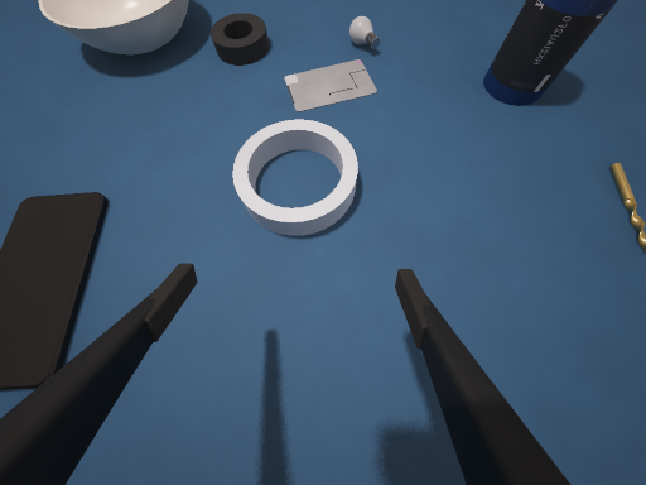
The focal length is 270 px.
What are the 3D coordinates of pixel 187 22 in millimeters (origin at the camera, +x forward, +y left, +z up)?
(336, 166, 270)

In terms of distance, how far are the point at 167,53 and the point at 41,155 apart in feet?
0.556

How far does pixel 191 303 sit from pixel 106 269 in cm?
7.7

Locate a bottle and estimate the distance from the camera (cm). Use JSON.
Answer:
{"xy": [541, 47], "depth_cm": 22.1}

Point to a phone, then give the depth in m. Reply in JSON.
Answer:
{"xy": [44, 282], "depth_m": 0.203}

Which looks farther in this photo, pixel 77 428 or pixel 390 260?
pixel 390 260

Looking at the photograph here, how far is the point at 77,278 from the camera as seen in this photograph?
204 millimetres

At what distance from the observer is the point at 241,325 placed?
19.5 cm

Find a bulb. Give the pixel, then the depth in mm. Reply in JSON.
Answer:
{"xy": [364, 33], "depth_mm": 290}

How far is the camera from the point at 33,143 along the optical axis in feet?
0.876

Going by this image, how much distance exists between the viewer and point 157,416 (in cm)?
17.5

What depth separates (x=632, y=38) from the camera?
30.0 centimetres

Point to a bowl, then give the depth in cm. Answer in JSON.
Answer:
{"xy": [117, 10], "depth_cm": 33.1}

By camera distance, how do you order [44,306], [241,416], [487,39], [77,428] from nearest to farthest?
[77,428]
[241,416]
[44,306]
[487,39]

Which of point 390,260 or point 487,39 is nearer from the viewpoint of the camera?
point 390,260

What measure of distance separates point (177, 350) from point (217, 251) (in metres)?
0.075

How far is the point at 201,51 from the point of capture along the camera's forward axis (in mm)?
314

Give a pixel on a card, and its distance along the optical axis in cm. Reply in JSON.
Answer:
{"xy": [329, 85], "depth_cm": 28.5}

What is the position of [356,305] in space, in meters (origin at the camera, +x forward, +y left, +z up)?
(0.198, -0.024, -0.045)

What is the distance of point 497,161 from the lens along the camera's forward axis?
24.3 cm

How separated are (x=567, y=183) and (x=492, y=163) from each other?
0.200ft

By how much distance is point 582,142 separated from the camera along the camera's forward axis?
24.8 cm
